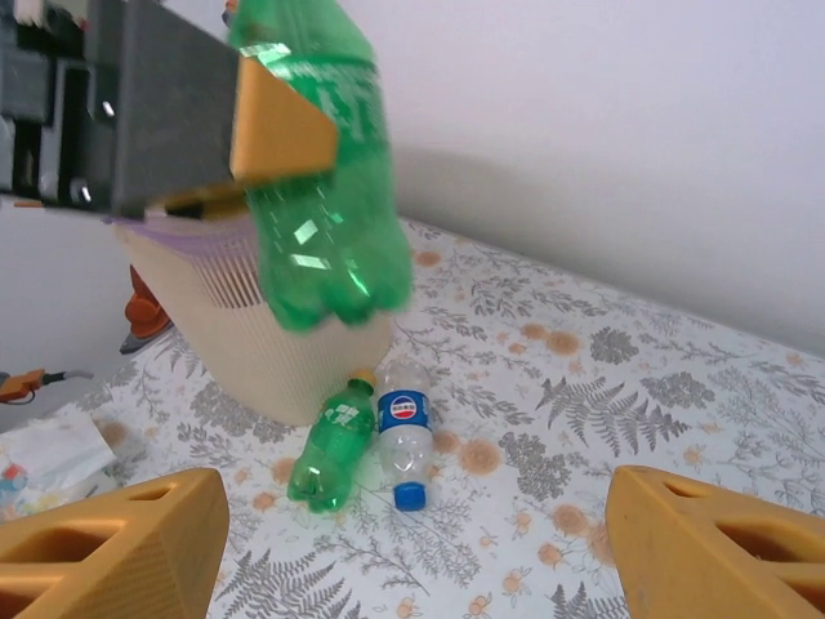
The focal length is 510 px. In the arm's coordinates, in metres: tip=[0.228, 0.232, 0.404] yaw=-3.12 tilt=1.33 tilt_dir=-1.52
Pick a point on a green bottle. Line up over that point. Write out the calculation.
Green bottle: at (324, 232)
Where the gripper would land: below the picture
Error right in the picture: about -0.036 m
Error up in the picture: about 0.113 m
Picture right, in the arm's axes = (cos(yaw), sin(yaw)) = (cos(-3.12), sin(-3.12)) = (-1.000, -0.022)
Picture up, in the arm's axes = (-sin(yaw), cos(yaw)) = (0.022, -1.000)
Move = error right * picture right + error up * picture up = -0.036 * (-1.000, -0.022) + 0.113 * (0.022, -1.000) = (0.038, -0.112) m
Target = tip + move = (0.228, 0.232) + (0.038, -0.112) = (0.266, 0.120) m
Distance to move = sqrt(0.038^2 + (-0.112)^2) = 0.118 m
Already lined up (within 0.02 m)? 0.118 >= 0.02, so no
